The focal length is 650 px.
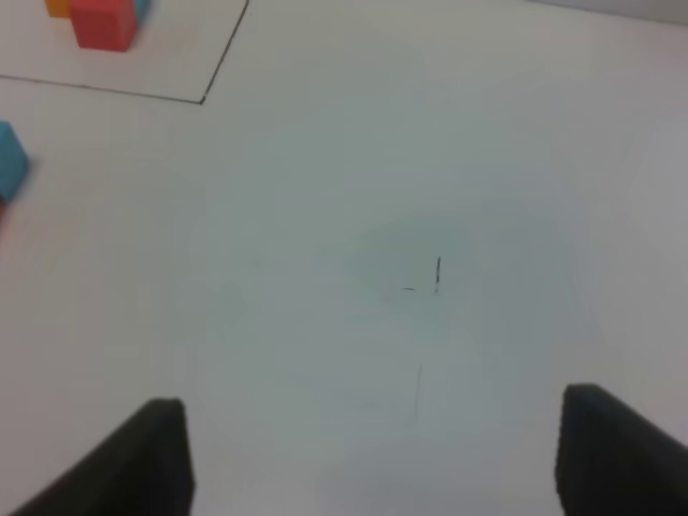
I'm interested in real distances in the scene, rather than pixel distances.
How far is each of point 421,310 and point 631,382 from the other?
0.131 meters

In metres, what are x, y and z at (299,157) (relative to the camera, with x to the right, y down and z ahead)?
(-0.035, -0.076, 0.493)

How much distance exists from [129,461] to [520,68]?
56.2cm

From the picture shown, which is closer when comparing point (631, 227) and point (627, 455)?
point (627, 455)

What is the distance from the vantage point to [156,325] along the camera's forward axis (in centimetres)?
39.3

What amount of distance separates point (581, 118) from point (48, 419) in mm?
452

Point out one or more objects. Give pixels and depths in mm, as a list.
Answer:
- light blue block [9,160]: 437 mm

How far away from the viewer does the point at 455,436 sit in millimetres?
365

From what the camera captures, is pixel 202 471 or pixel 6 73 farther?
pixel 6 73

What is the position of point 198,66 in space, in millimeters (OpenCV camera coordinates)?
(-123, -161, 548)

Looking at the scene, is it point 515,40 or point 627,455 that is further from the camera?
point 515,40

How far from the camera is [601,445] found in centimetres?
10.1

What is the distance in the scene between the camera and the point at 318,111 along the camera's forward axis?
0.527 metres

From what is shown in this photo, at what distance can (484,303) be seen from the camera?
42.3cm

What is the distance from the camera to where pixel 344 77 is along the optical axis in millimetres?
556

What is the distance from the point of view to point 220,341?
0.390 m

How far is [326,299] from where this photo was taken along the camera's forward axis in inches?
16.33

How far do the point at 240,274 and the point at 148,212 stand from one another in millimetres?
82
